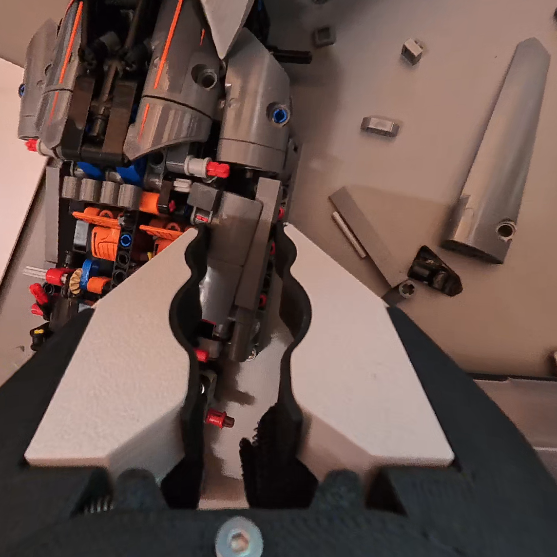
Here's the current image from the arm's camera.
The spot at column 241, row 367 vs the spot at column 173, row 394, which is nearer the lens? spot at column 173, row 394
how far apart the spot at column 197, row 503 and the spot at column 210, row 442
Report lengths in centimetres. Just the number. 3.1
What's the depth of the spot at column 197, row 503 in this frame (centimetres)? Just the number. 19.5
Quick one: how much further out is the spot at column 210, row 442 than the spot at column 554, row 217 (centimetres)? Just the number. 2.9
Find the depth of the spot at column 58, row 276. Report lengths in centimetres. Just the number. 16.0
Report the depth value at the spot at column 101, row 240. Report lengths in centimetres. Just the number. 15.5
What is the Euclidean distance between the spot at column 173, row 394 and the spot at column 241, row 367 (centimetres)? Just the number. 12.1
